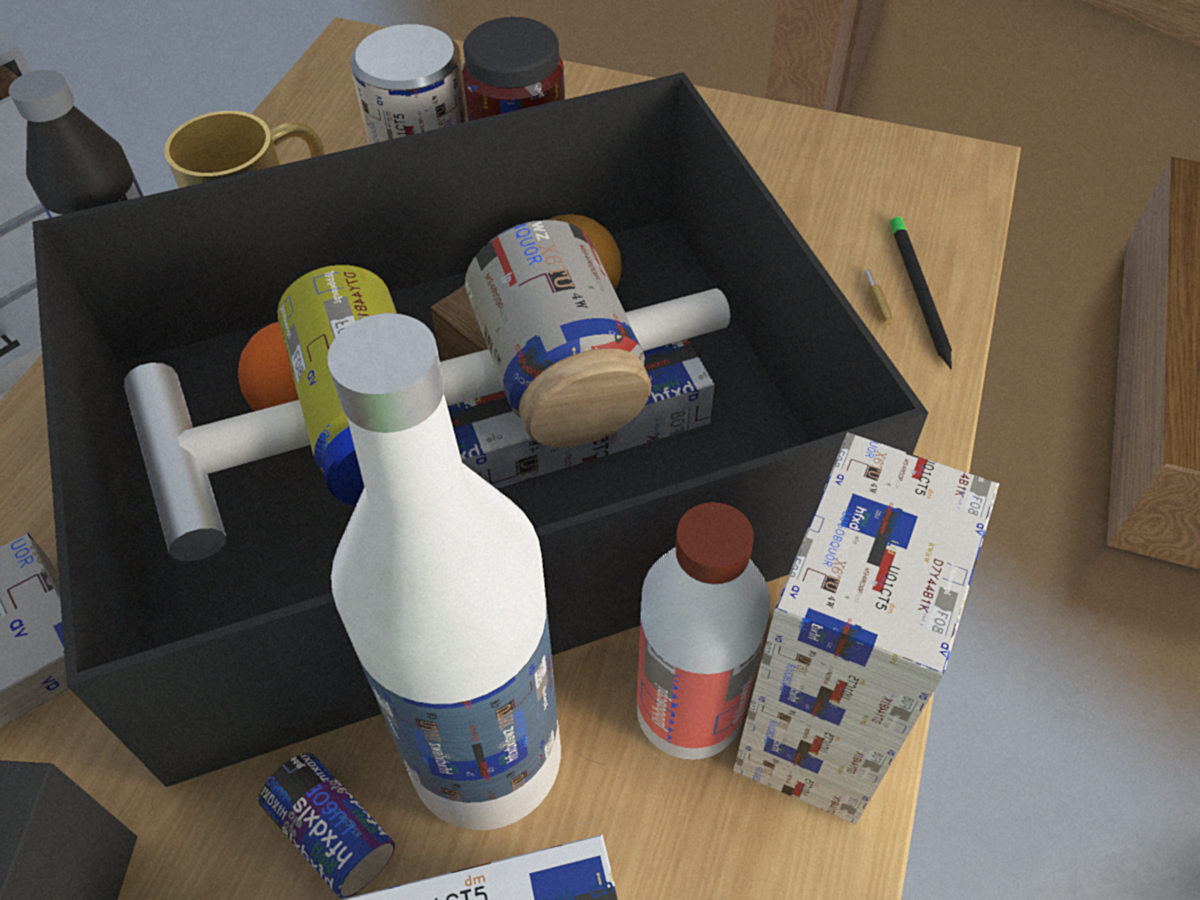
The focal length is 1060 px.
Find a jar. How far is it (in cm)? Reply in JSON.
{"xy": [557, 334], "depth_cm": 54.2}
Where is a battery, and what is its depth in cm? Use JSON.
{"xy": [326, 824], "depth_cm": 48.2}
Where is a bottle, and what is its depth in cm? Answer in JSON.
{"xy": [441, 590], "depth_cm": 34.9}
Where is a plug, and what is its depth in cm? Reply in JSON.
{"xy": [879, 299], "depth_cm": 71.2}
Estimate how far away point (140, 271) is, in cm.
64.4
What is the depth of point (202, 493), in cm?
52.1
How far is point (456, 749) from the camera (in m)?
0.428
